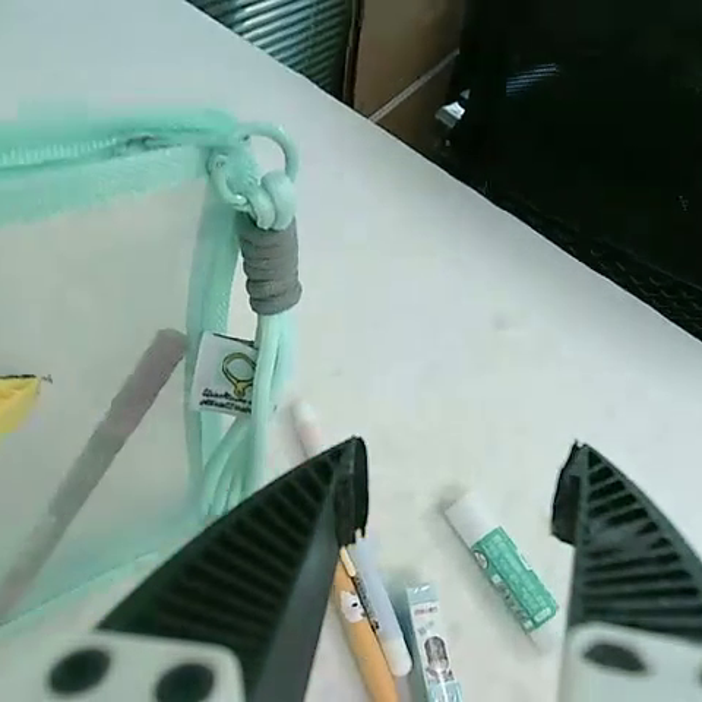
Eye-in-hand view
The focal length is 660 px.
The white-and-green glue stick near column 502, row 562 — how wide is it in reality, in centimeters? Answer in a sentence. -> Width-wise, the white-and-green glue stick near column 502, row 562 comes in at 2.0 cm.
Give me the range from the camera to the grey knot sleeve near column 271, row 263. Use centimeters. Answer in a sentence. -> The camera sees the grey knot sleeve near column 271, row 263 at a depth of 18.7 cm.
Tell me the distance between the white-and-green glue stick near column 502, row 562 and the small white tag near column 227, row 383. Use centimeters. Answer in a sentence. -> The estimated distance from the small white tag near column 227, row 383 to the white-and-green glue stick near column 502, row 562 is 18.0 cm.
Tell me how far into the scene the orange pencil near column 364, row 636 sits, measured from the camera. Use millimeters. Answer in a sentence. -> The orange pencil near column 364, row 636 lies at roughly 292 mm from the camera.
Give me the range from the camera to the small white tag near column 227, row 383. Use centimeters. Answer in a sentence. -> The z-distance from the camera to the small white tag near column 227, row 383 is 20.5 cm.
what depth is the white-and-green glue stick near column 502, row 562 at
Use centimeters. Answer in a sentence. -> Measured from the camera, the white-and-green glue stick near column 502, row 562 is 32.1 cm away.
